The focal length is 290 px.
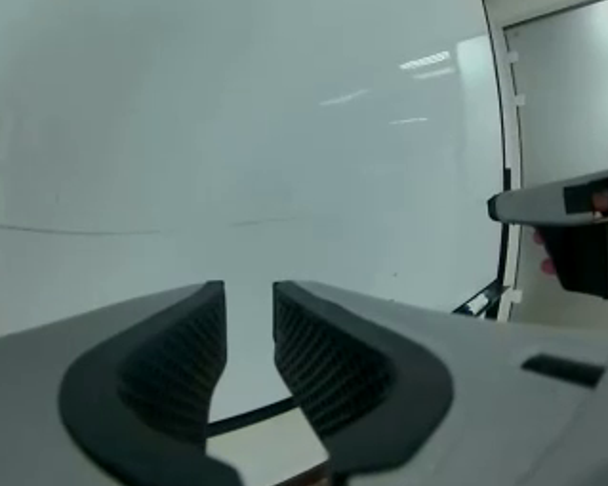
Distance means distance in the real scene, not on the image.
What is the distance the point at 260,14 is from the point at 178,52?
0.330ft

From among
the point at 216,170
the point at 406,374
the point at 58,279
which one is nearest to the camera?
the point at 406,374

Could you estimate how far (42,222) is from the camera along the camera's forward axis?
153 millimetres

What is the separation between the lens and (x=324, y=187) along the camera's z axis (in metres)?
0.311

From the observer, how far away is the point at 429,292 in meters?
0.516

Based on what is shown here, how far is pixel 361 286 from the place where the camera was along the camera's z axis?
15.03 inches

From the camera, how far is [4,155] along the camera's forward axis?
0.408 ft

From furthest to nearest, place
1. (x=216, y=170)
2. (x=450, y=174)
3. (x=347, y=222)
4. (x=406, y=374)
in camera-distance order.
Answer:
(x=450, y=174) → (x=347, y=222) → (x=216, y=170) → (x=406, y=374)

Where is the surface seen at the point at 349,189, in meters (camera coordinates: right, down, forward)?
(0.054, -0.060, 0.336)

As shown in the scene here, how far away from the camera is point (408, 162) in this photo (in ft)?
1.348

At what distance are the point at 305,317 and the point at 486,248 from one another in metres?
0.769

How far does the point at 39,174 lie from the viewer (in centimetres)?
14.3

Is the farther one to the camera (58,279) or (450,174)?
(450,174)

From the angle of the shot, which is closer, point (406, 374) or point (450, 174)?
point (406, 374)

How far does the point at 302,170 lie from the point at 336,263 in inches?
4.66

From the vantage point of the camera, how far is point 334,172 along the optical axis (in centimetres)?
31.6

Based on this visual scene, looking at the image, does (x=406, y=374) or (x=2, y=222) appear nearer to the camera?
(x=406, y=374)

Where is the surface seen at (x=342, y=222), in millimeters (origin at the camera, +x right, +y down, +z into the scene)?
(44, -23, 337)

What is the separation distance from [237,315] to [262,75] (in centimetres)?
22.8

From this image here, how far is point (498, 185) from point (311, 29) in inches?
28.11

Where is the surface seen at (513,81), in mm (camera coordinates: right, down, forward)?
(1644, -1064, 1750)

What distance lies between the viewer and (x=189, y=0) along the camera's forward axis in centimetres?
17.1

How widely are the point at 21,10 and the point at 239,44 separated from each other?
18.7 cm
